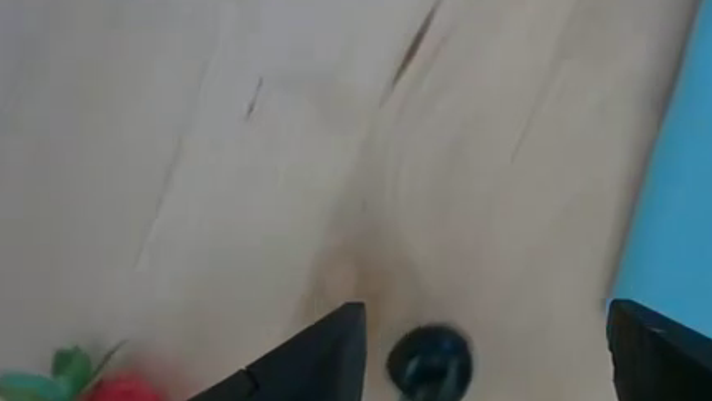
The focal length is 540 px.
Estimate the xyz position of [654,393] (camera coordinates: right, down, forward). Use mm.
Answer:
(45, 29, 74)

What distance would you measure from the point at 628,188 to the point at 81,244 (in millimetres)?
189

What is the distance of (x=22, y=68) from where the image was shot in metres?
0.181

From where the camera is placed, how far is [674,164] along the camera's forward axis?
181mm

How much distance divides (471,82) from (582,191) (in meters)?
0.057

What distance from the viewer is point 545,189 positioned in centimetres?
19.0

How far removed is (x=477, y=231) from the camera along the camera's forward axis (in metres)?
0.188

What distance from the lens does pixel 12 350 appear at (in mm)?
179

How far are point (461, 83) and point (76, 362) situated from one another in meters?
0.154

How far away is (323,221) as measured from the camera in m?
0.185

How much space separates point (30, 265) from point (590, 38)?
20.4cm

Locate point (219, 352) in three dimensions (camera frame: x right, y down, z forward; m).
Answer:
(-0.045, 0.051, 0.183)

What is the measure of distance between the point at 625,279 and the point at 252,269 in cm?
13.3

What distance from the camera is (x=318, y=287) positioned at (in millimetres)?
185

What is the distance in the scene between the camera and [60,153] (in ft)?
0.593

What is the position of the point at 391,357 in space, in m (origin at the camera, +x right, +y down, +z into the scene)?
(0.013, 0.054, 0.183)

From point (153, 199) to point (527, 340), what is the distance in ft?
0.451

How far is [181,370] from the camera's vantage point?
18.2cm
